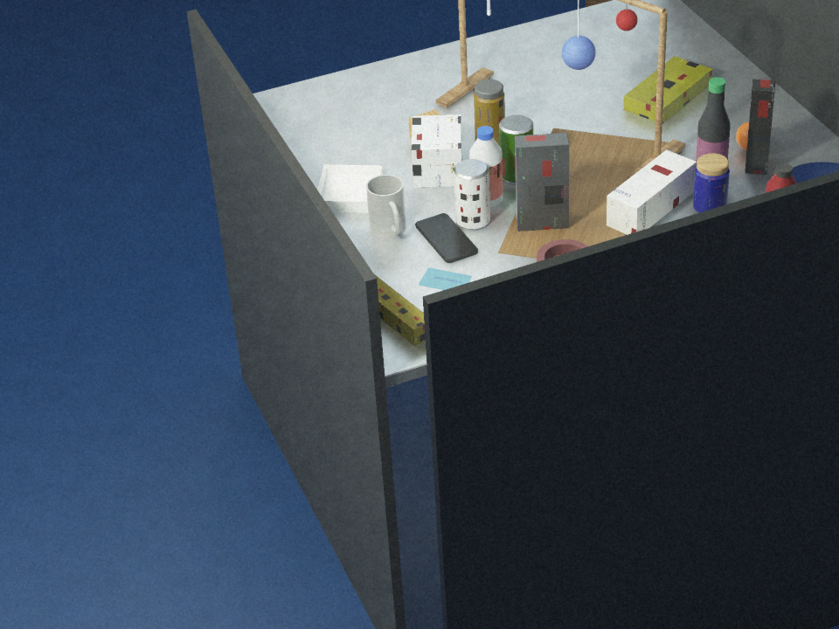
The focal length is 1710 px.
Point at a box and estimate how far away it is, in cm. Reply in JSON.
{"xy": [759, 126], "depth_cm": 326.1}
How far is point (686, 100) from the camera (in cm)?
353.0
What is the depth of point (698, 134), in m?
3.233
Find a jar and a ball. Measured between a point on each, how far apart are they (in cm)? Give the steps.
Jar: at (488, 106), depth ≈ 335.9 cm
Ball: at (578, 52), depth ≈ 331.9 cm
Gap across the image ≈ 19.9 cm
Depth gap = 335.9 - 331.9 = 4.0 cm
Distance = sqrt(gap across the image^2 + depth gap^2) = sqrt(19.9^2 + 4.0^2) = 20.3 cm
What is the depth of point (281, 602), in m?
3.557
